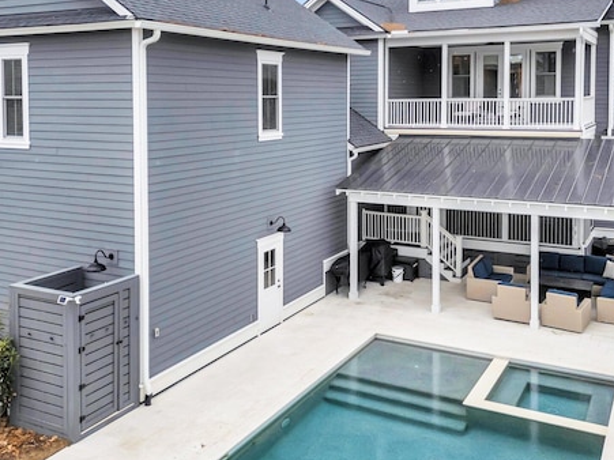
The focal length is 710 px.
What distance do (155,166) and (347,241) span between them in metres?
7.35

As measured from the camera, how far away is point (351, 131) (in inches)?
666

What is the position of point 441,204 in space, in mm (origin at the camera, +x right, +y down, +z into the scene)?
(2685, -500, 14268)

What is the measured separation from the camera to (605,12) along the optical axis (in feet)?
53.8

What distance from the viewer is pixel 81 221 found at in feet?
34.4

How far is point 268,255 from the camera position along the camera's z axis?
1344 centimetres

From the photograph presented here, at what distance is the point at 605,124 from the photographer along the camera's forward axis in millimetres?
17722

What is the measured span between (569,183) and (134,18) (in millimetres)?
8787

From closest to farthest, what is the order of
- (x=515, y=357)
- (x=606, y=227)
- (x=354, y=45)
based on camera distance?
(x=515, y=357) < (x=354, y=45) < (x=606, y=227)

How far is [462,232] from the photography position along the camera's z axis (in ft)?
58.9

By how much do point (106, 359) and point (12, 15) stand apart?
5.46 m

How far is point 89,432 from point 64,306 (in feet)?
5.77

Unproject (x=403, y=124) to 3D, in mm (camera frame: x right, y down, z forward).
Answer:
(2404, -2621, 17865)

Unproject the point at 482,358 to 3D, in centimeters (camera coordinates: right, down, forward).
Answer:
(307, 225, 1247)

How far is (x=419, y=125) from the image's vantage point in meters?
17.6

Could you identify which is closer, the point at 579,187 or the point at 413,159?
the point at 579,187

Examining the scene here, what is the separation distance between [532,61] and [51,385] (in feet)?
46.9

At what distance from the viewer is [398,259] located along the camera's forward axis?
1763 cm

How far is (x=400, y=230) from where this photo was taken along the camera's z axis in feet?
56.2

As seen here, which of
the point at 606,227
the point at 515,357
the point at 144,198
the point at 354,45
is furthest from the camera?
the point at 606,227

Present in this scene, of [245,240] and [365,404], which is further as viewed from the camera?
[245,240]

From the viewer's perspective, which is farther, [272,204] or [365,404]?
[272,204]

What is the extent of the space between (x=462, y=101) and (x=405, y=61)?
2847mm
